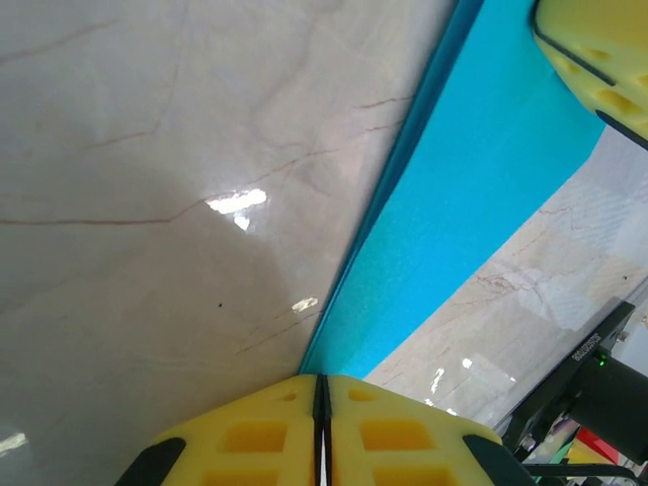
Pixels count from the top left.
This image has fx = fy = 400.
the spot at 348,443 further from lens than the spot at 517,248
Write 1 for yes and 0 for no.
0

Distance from camera: which is greater, the spot at 588,161 or the spot at 389,273?
the spot at 588,161

Which of the two, the spot at 390,323 or the spot at 204,321, is further from the camera?
the spot at 390,323

How far from the camera would you say the spot at 474,97 is in millimeters?
82 mm

Roughly how far is the spot at 204,321 from the spot at 474,97 in the actual scene in millimeters?
69 mm

